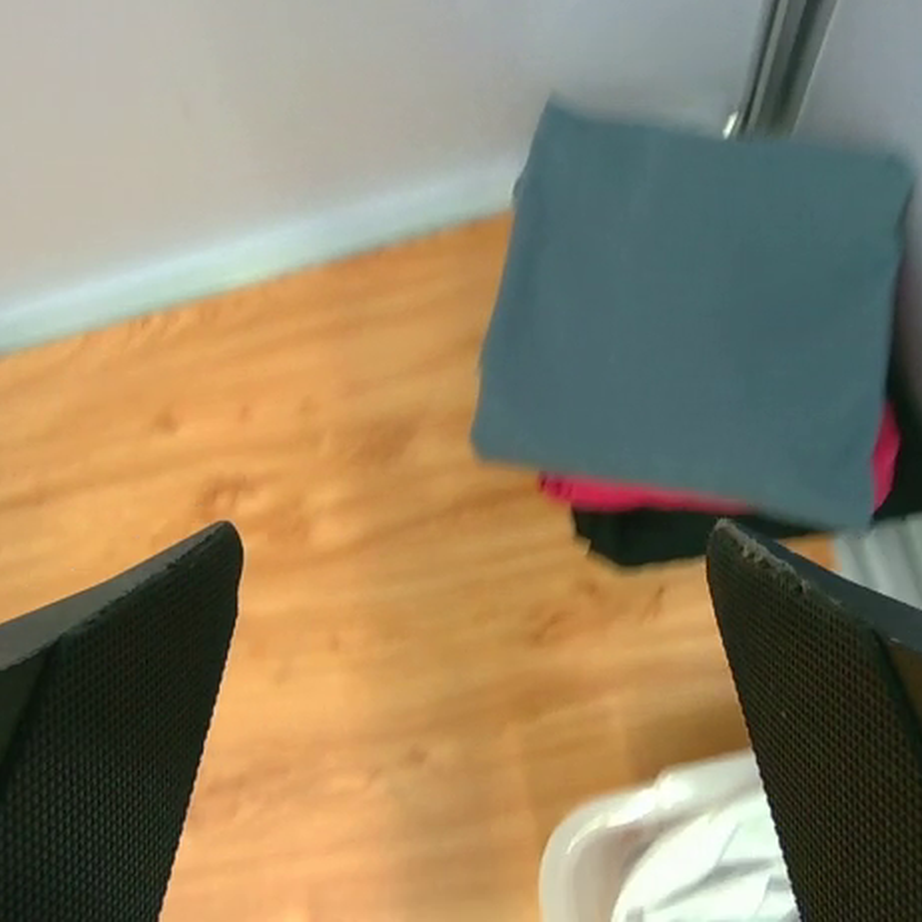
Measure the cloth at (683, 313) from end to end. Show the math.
Actual size ~ 20.7 cm
Edges: (502, 286), (888, 345)
Size in pixels = sqrt((888 - 502)**2 + (345 - 286)**2) = 390 px
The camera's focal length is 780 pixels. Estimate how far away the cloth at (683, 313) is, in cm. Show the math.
Distance from the camera = focal length * actual size / size in pixels = 780 * 20.7 / 390 = 41.4 cm
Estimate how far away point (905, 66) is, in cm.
37.7
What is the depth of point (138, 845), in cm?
10.5
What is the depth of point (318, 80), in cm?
43.1
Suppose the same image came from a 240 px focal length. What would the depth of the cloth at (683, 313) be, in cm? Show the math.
Distance from the camera = focal length * actual size / size in pixels = 240 * 20.7 / 390 = 12.7 cm
